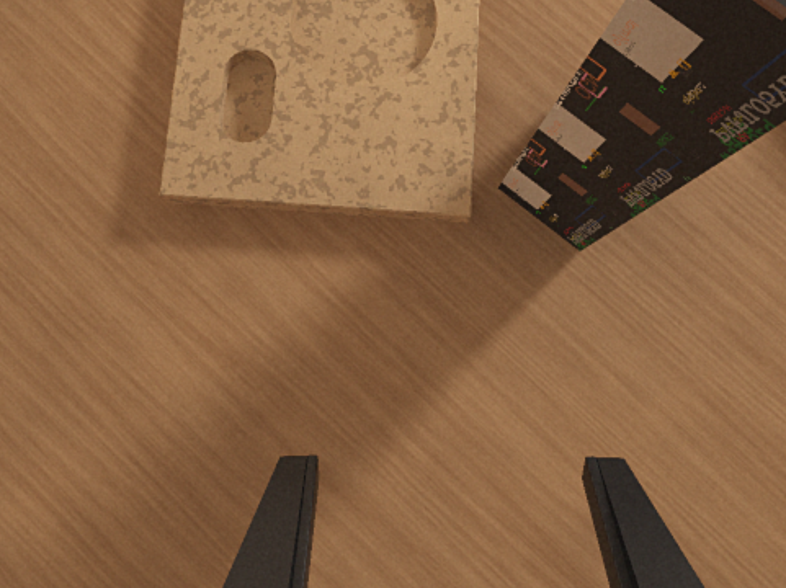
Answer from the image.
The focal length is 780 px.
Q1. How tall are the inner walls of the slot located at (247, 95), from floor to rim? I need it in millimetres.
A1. 8 millimeters

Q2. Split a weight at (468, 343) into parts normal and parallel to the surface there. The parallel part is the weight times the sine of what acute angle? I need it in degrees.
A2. 0°

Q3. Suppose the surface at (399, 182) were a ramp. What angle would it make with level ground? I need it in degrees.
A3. 0°

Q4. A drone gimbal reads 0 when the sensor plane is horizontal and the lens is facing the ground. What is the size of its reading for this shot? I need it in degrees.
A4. 8°

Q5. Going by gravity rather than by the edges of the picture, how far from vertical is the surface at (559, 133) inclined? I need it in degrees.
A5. 0°

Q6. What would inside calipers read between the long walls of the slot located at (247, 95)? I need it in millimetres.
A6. 18 millimeters

